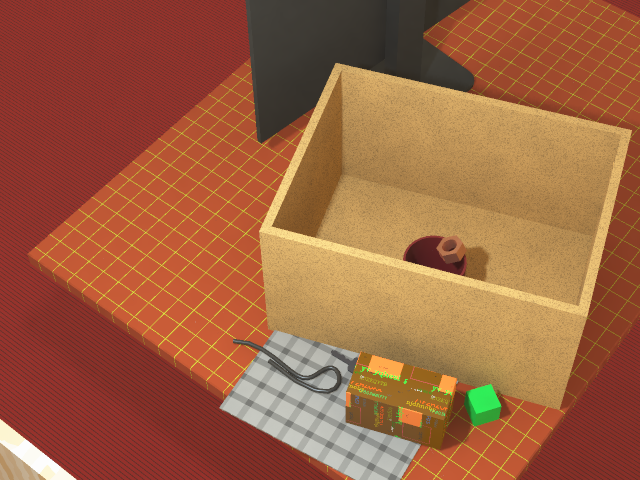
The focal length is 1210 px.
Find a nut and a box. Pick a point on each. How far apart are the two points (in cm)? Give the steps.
Nut: at (449, 245), depth ≈ 161.4 cm
Box: at (400, 400), depth ≈ 147.6 cm
Gap in the image plane ≈ 20.3 cm
Depth gap = 161.4 - 147.6 = 13.8 cm
Straight-line distance = √(gap in the image plane² + depth gap²) = √(20.3² + 13.8²) = 24.5 cm
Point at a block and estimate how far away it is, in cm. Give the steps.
Pixel: (482, 405)
Opposite edges: (477, 388), (487, 422)
Apparent size = √((487 - 477)² + (422 - 388)²) = 35 px
Physical size ≈ 4.6 cm
Depth = focal length × physical size / apparent size = 1210 × 4.6 / 35 = 159.0 cm
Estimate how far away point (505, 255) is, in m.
1.702
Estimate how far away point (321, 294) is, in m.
1.526
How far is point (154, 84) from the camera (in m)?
3.221
